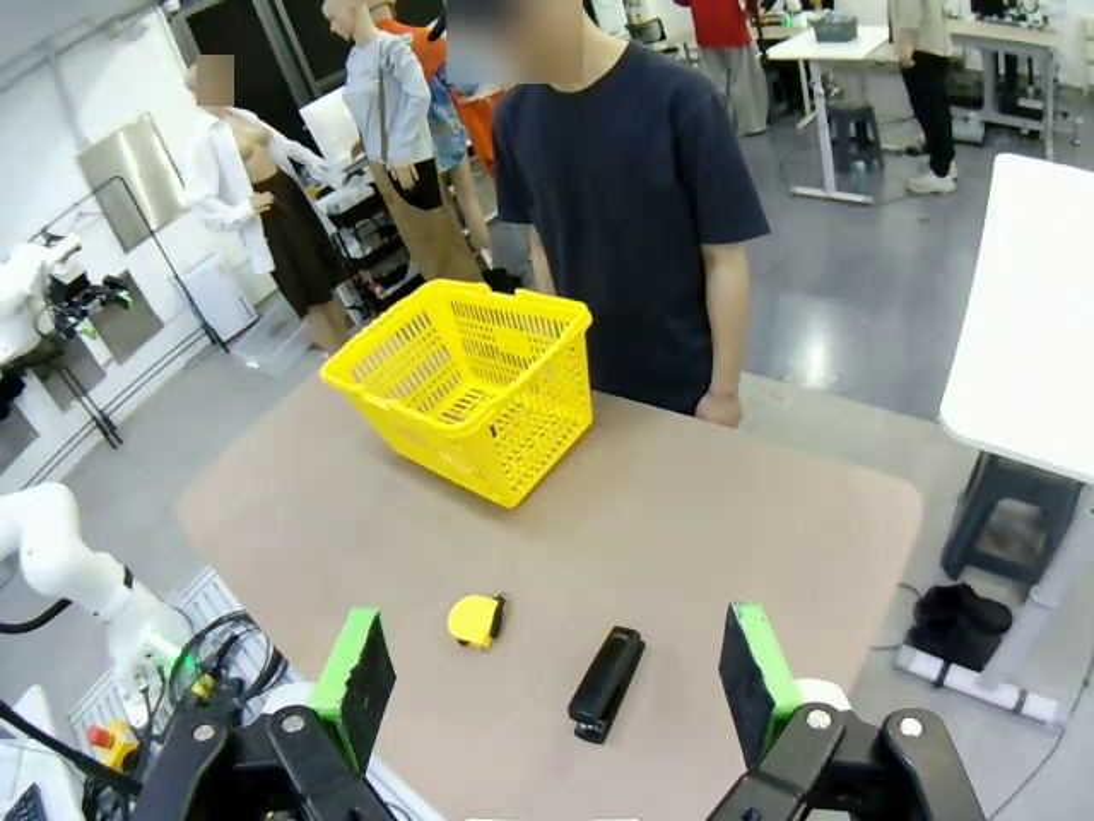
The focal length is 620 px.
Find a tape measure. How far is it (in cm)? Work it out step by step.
Location: (472, 620)
Opposite edges: (470, 646), (479, 595)
Size in pixels = √((479 - 470)² + (646 - 595)²) = 52 px
Real size ≈ 6.2 cm
Depth = focal length · real size / size in pixels = 620 · 6.2 / 52 = 73.9 cm
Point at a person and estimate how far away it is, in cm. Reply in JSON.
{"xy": [635, 189], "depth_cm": 75.7}
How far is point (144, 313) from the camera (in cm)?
362.7
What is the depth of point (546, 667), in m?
0.68
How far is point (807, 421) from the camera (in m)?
1.87
